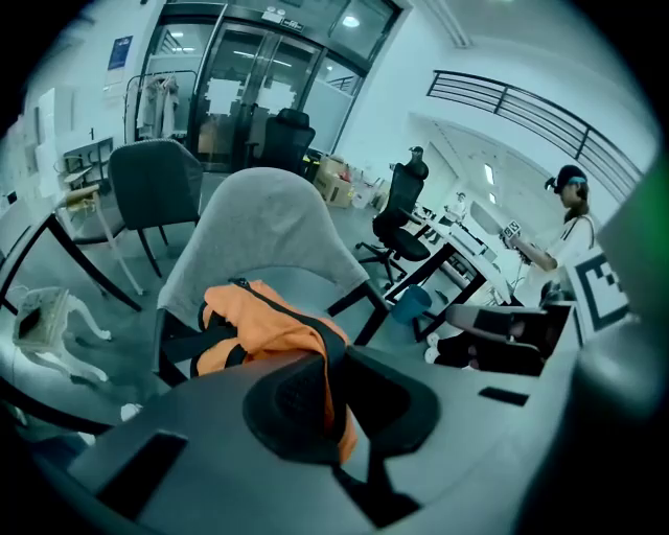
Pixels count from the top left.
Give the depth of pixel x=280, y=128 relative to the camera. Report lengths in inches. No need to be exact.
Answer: 49 inches.
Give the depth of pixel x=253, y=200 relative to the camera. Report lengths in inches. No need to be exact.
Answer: 13 inches.
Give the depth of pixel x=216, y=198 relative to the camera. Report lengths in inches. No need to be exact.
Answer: 11 inches.
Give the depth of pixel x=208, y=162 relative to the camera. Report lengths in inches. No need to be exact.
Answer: 75 inches.
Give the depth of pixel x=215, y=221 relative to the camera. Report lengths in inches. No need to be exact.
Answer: 11 inches.
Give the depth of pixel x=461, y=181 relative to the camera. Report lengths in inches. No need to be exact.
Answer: 178 inches.
